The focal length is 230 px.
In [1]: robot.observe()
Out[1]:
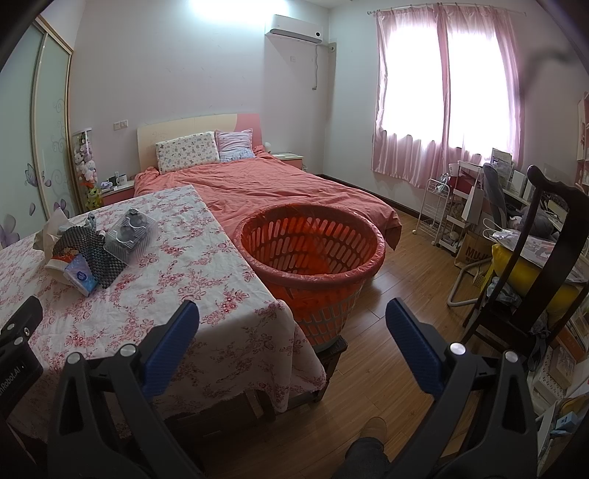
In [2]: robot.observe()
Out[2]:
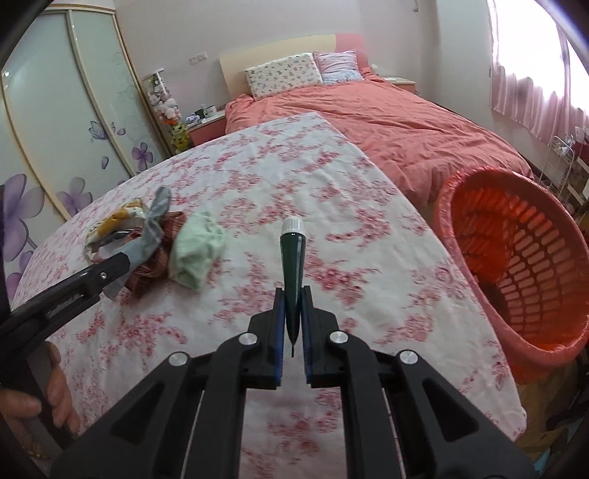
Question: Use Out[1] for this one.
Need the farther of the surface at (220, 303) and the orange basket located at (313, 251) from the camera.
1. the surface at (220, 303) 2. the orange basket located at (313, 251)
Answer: 2.

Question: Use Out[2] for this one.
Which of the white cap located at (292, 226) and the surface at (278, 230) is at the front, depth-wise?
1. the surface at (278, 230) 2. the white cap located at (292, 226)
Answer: 2.

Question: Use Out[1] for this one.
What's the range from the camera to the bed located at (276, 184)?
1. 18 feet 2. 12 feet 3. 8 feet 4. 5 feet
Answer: 4.

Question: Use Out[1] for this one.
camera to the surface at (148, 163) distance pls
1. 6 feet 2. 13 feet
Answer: 1.

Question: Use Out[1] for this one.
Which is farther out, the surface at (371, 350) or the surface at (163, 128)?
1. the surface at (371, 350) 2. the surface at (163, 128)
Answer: 2.

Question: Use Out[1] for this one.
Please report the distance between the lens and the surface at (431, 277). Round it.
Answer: 5 feet

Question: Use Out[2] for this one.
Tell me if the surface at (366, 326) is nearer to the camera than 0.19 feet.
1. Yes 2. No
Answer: 2.

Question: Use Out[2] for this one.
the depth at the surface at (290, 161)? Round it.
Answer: 1 foot

